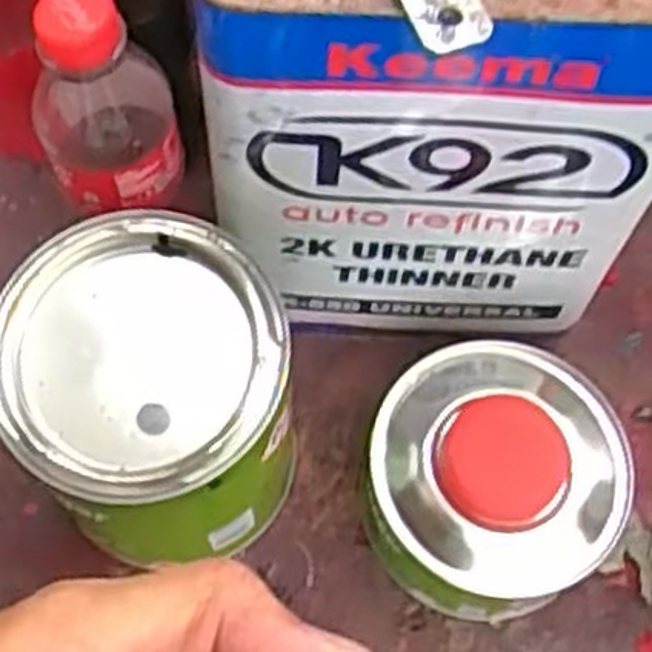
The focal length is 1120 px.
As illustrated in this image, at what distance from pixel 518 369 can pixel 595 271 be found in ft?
0.171

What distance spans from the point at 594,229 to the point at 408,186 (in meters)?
0.079

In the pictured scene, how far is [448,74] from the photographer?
33.7cm

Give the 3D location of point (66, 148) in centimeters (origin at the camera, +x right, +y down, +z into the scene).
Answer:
(-10.3, -7.1, 43.3)

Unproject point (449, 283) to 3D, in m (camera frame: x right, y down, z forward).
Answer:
(0.051, -0.018, 0.475)

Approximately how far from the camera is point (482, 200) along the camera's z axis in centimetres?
40.7

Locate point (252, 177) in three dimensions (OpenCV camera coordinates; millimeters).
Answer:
(-27, -54, 401)

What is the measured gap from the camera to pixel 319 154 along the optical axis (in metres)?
0.382

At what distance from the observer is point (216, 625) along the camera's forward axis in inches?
9.18

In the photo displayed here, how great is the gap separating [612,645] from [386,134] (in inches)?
10.01

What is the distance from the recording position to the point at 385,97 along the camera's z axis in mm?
349

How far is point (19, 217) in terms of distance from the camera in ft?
1.836

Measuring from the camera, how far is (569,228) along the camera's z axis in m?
0.426

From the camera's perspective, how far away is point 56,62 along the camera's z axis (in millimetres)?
384

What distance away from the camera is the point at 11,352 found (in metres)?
0.384

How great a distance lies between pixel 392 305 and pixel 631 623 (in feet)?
0.546

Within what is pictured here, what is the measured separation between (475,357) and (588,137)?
138mm
